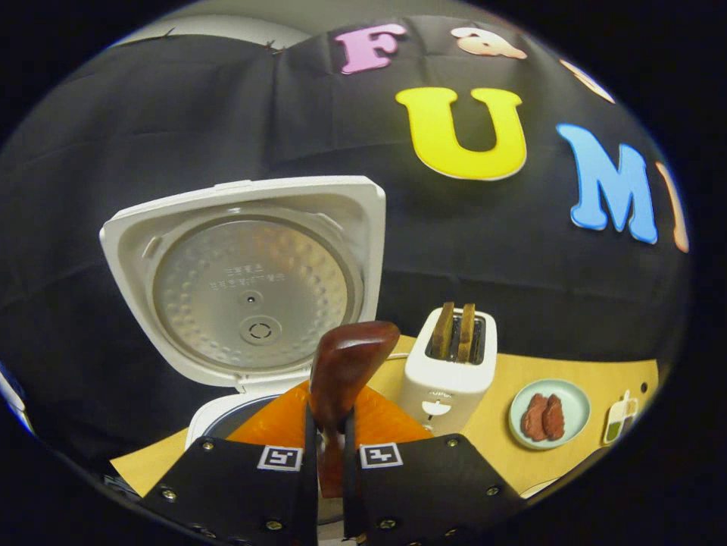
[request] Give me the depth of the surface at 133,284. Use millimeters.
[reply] 133 millimeters from the camera.
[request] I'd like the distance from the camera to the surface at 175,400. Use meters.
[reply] 0.680 meters.
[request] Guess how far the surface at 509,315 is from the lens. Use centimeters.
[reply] Maybe 52.9 centimeters.
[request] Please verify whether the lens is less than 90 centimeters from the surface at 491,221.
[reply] Yep
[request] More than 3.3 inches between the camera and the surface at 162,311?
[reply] Yep
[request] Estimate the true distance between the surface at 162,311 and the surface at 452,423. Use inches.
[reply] Around 15.0 inches.
